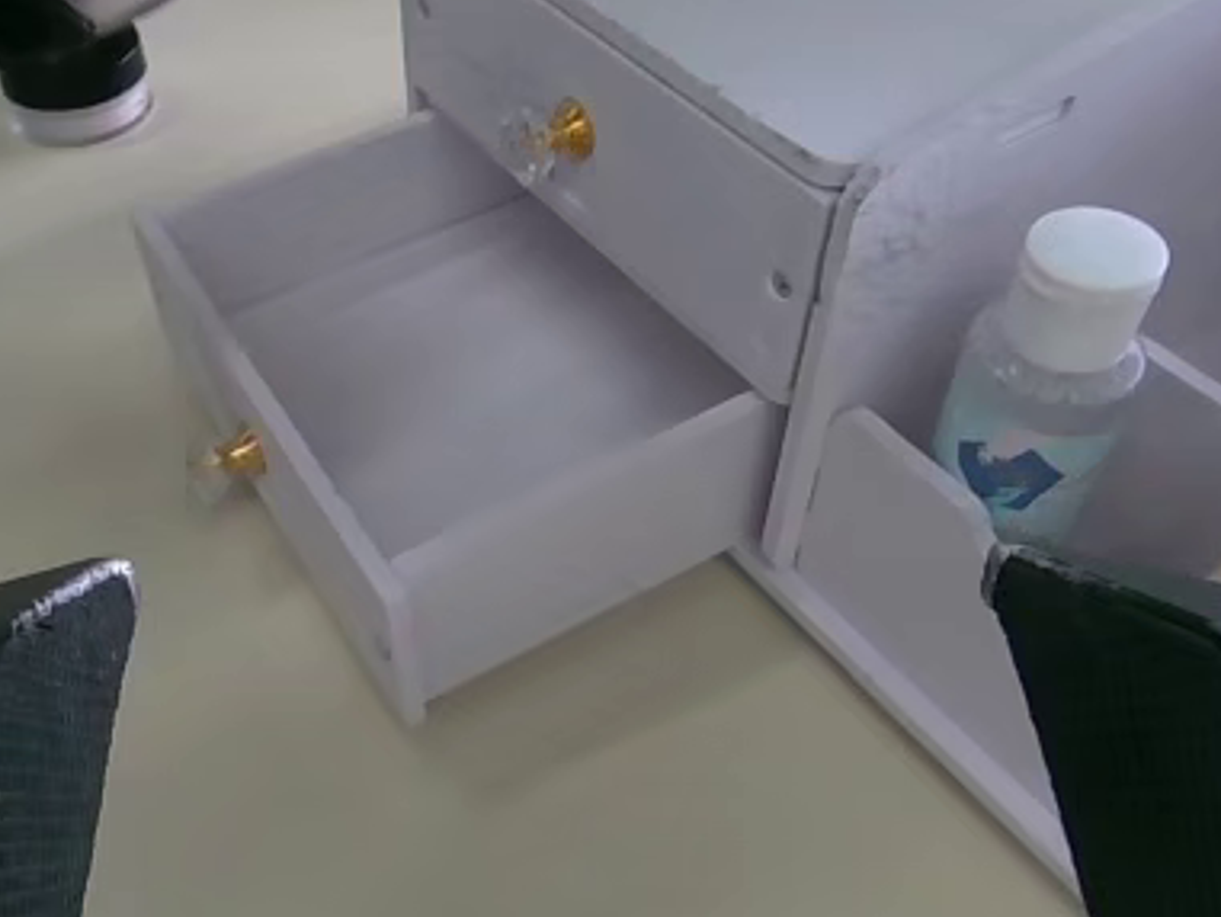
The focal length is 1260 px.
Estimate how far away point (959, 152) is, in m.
0.227
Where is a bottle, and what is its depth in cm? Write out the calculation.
Location: (1052, 363)
Opposite edges: (988, 506), (1118, 213)
Apparent span = sqrt((1118 - 988)**2 + (506 - 213)**2) = 321 px
True span ~ 5.7 cm
Depth = focal length * true span / apparent span = 1260 * 5.7 / 321 = 22.4 cm
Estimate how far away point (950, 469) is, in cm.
24.2
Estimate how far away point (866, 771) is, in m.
0.275
